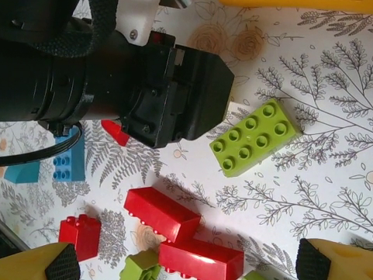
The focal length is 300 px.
Between the spot at pixel <203, 60> and the green brick at <255, 138>, which is further from where the shot was taken?
green brick at <255, 138>
Between the spot at pixel <161, 146> and the spot at pixel <210, 268>, which is further from where the shot was taken?
spot at pixel <210, 268>
Between the spot at pixel <241, 107> and the spot at pixel <330, 208>, which is further from where the shot was taken?
spot at pixel <241, 107>
How far is the spot at pixel <206, 273> located from the green brick at <255, 138>, in centimeters? Roughly is fine.
11
Can you measure the spot at pixel <161, 146> to the spot at pixel <241, 107>, in centimeters? Roughly is fine.
10
Is the spot at pixel <206, 273> in excess of 13 cm from the lens?
yes
